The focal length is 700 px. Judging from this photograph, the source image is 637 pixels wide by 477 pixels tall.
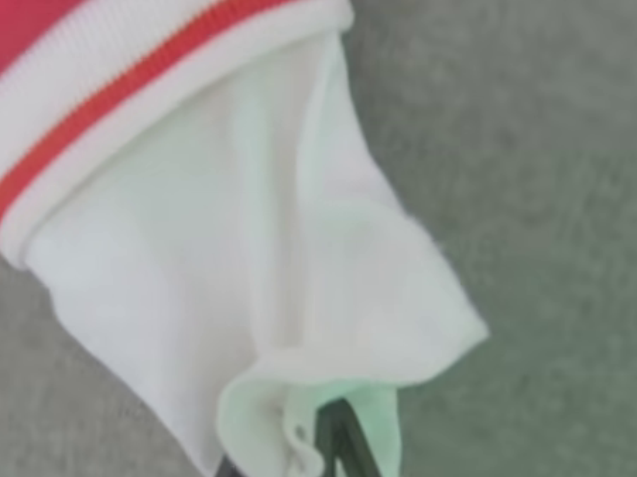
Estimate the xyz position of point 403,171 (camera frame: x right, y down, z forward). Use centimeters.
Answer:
(1.4, -1.1, 12.3)

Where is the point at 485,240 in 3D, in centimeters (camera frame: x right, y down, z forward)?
(2.8, 0.1, 12.2)

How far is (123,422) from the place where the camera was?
0.141 metres

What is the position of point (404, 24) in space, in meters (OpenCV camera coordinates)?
(0.014, -0.035, 0.121)

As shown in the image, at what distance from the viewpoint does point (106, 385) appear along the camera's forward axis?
140mm

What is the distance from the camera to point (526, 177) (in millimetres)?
119

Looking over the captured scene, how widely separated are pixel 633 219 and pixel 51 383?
0.376 ft

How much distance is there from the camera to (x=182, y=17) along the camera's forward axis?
4.03 inches

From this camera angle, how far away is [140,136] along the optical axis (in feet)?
0.352

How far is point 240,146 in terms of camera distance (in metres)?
0.106

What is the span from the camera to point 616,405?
0.395 feet

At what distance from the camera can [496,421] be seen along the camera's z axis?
125 mm

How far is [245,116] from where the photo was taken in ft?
0.349
